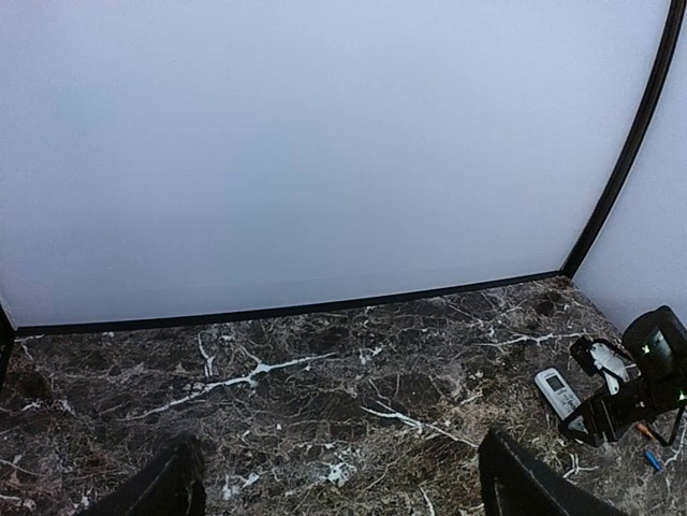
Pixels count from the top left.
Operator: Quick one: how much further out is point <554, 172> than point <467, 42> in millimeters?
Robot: 209
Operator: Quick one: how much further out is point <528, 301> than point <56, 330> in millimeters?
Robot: 263
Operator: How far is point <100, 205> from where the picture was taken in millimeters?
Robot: 369
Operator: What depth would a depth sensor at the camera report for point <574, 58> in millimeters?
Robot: 462
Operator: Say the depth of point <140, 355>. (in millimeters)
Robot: 416
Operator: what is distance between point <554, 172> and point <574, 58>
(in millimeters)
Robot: 224
